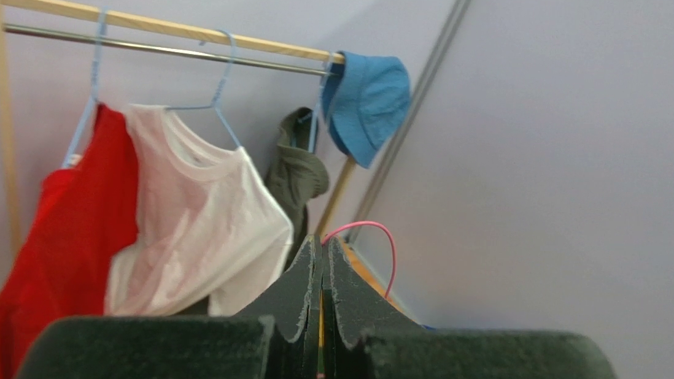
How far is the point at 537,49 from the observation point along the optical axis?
848 mm

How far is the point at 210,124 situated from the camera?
786 millimetres

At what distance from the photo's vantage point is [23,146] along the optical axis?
2.051 ft

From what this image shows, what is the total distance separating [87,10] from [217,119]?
0.36 metres

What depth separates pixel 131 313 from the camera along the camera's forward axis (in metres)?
0.65

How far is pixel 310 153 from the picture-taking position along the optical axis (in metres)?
0.63

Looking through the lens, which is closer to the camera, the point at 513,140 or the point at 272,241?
the point at 272,241

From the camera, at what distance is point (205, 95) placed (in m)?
0.76

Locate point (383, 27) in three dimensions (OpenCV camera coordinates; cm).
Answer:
(10.4, -36.6, 91.0)

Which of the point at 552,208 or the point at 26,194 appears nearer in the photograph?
the point at 26,194

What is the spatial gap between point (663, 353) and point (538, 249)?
0.26 m

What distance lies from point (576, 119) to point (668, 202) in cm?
21.3

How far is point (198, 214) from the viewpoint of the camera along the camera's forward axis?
2.031 feet

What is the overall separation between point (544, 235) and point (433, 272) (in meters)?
0.31

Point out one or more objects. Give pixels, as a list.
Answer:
- pink strand (393, 253)

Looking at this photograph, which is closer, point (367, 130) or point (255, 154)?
point (367, 130)

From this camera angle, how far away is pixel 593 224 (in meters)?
0.78

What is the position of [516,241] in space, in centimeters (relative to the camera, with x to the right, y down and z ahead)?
(40.1, 11.8, 90.0)
